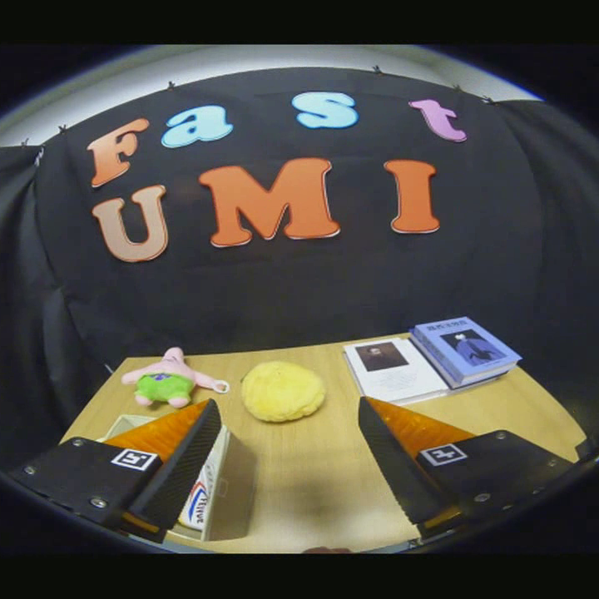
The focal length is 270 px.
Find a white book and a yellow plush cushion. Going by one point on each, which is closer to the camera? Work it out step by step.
White book: at (397, 377), depth ≈ 58.8 cm
Yellow plush cushion: at (282, 385), depth ≈ 50.5 cm
Comparison: 50.5 < 58.8
Answer: yellow plush cushion
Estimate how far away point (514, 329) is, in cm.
85.9
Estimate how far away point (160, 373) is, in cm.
57.2
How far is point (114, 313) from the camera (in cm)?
84.2
